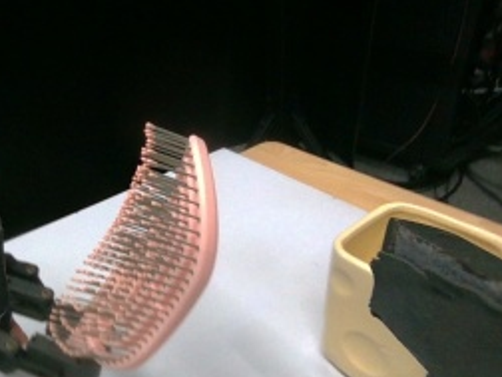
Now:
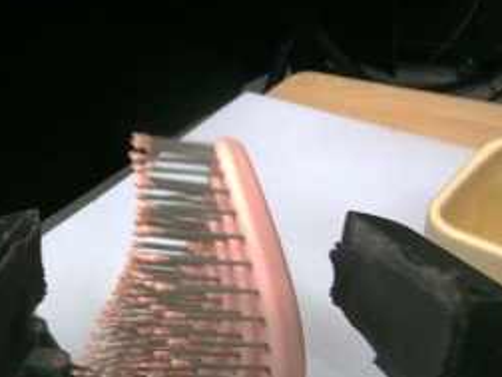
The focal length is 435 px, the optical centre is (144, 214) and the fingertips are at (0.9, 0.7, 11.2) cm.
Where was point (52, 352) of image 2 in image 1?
[41, 287]
